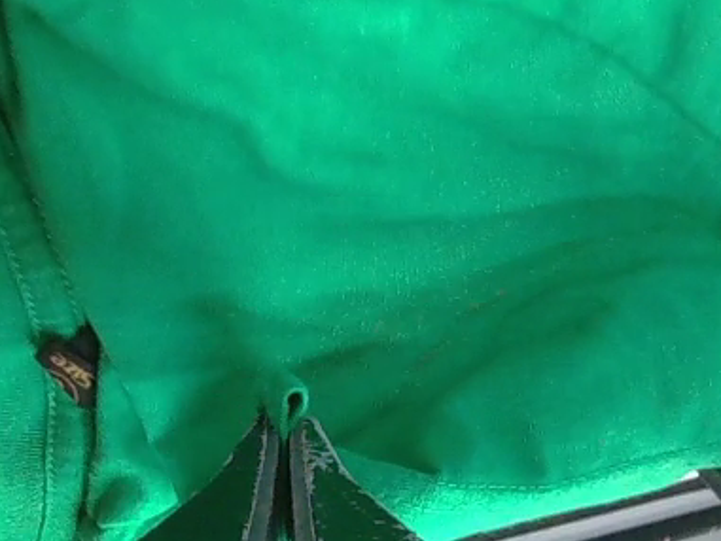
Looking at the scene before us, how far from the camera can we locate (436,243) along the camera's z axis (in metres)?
0.18

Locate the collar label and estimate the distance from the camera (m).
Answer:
[69,367], 0.138 m

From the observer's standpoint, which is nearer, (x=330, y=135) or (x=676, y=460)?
(x=330, y=135)

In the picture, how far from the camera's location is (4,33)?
0.11 metres

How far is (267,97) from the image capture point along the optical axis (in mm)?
137

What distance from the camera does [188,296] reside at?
149 mm

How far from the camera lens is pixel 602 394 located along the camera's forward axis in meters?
0.20

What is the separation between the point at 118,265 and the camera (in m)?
0.14

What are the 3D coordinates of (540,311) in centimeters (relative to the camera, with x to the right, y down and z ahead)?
(4.6, 1.1, 19.9)

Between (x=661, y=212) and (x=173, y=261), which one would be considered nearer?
(x=173, y=261)

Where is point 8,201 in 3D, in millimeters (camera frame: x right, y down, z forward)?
(-60, -12, 123)

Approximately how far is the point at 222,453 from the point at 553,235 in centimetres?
9.8

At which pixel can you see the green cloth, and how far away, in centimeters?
(402, 161), 15.9 centimeters

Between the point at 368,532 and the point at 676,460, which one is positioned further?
the point at 676,460

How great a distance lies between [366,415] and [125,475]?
61 mm

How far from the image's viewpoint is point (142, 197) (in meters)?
0.13

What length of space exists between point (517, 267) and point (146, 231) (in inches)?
3.80

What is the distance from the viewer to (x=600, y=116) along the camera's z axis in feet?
0.56

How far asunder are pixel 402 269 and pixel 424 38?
0.173 ft
